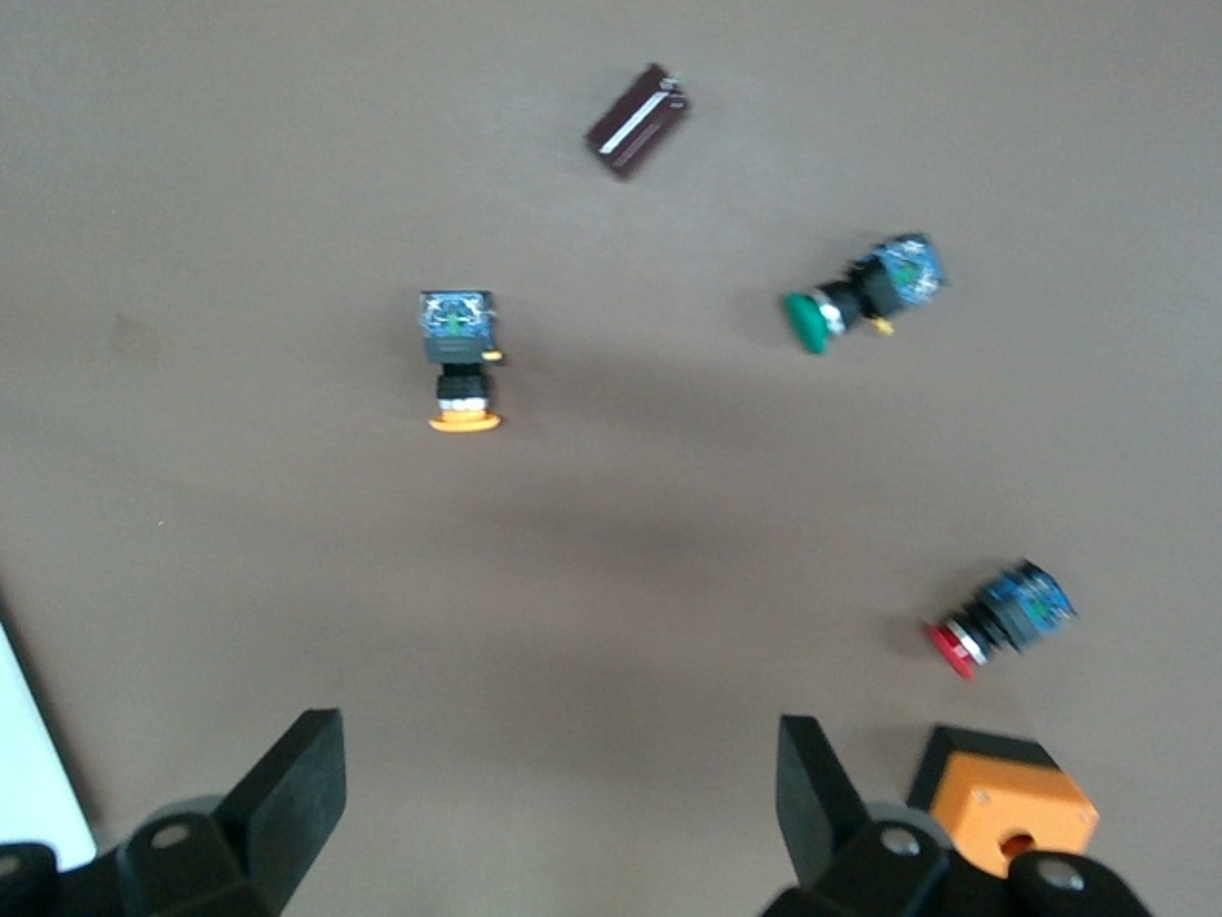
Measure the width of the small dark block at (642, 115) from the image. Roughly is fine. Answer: 0.03 meters.
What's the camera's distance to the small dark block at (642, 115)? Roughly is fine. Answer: 0.38 meters.
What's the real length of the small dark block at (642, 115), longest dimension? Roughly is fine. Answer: 0.05 meters.
